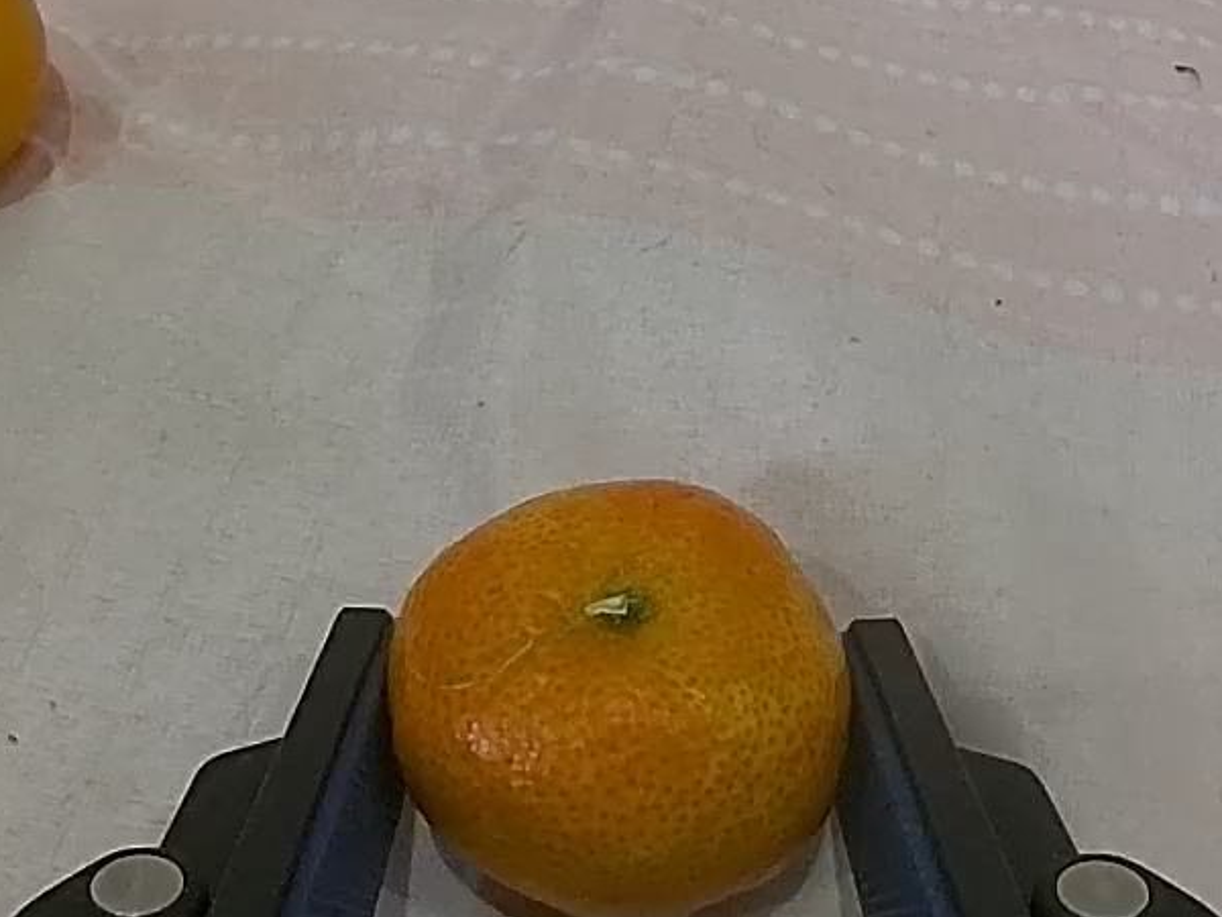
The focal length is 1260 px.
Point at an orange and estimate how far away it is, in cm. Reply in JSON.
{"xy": [620, 699], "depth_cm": 9.5}
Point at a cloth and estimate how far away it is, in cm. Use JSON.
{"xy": [813, 170], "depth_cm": 17.7}
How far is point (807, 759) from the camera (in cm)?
9.7
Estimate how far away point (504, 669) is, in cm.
9.8
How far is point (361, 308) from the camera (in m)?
0.160
